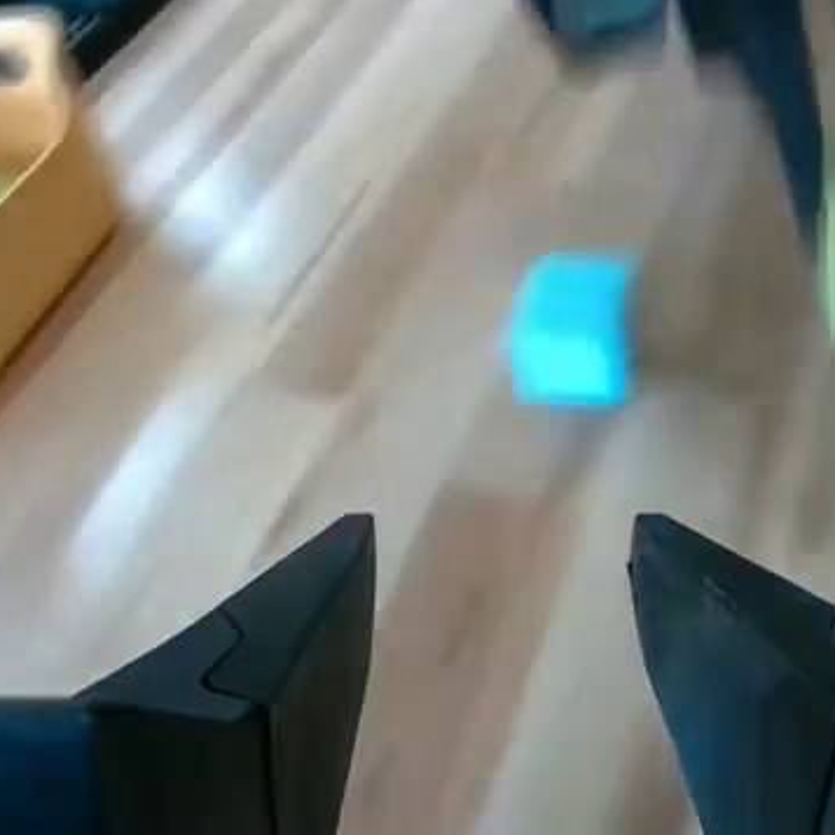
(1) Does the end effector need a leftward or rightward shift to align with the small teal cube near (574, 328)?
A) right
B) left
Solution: A) right
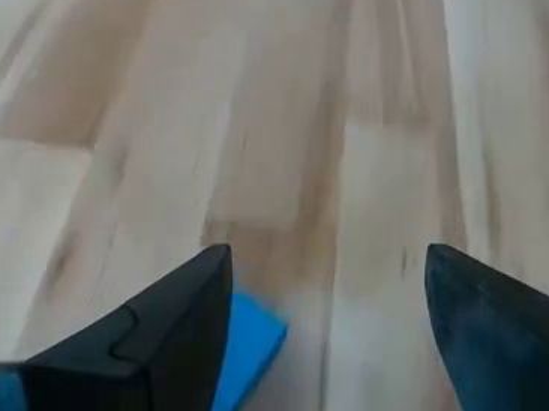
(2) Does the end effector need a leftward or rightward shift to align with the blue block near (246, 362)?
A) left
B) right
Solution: A) left
